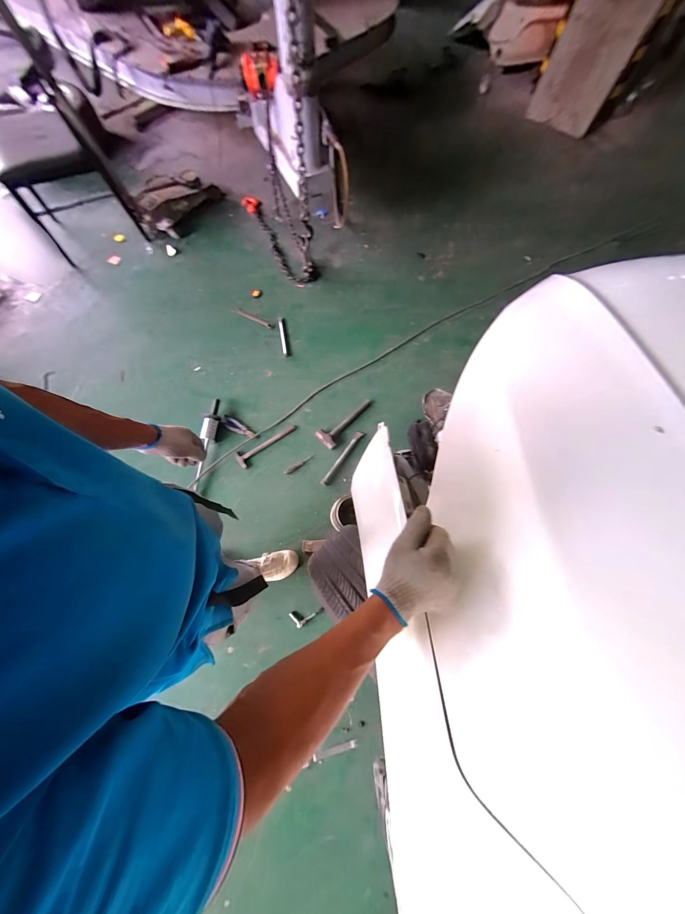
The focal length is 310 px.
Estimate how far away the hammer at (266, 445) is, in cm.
149.9
